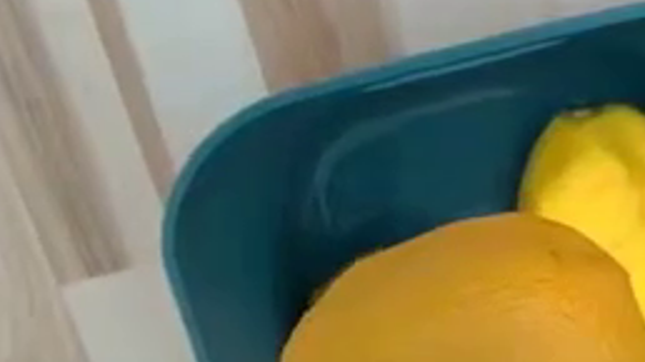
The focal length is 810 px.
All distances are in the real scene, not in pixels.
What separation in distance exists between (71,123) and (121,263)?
4.6cm

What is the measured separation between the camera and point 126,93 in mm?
258

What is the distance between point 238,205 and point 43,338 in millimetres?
115

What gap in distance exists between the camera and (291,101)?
6.77 inches

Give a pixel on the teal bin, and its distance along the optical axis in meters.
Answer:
(346,163), 0.248 meters

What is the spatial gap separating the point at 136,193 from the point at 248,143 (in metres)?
0.088

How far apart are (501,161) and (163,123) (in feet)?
0.337

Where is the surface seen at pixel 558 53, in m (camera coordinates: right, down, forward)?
(0.063, -0.033, 0.216)

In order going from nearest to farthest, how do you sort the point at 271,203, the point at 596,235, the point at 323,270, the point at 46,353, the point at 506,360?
the point at 506,360, the point at 596,235, the point at 271,203, the point at 323,270, the point at 46,353

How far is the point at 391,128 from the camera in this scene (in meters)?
0.244

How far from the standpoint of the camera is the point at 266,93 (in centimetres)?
25.1

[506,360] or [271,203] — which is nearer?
[506,360]

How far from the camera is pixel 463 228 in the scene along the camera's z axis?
0.348 feet

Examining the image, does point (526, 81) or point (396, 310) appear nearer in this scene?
point (396, 310)

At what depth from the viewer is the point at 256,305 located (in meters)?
0.214

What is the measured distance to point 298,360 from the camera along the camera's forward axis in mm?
101

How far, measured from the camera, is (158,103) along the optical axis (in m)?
0.257

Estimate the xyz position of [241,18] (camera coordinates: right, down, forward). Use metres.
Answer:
(-0.023, -0.046, 0.248)
